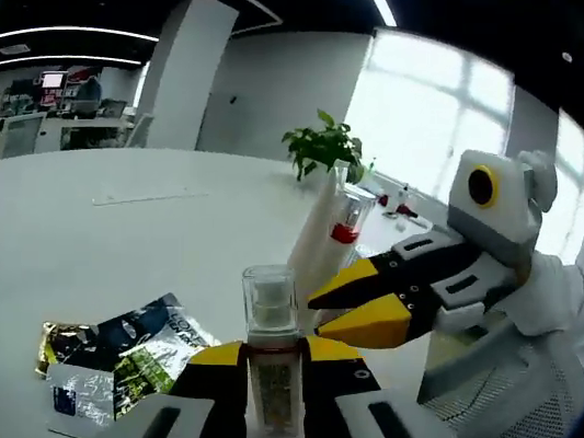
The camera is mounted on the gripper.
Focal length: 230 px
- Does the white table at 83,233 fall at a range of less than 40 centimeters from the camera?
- yes
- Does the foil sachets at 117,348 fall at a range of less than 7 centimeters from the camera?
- no
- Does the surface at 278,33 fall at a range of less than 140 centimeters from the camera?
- no
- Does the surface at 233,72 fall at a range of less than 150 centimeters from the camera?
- no
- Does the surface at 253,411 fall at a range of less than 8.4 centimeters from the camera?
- no
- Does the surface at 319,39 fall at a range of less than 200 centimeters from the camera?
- no
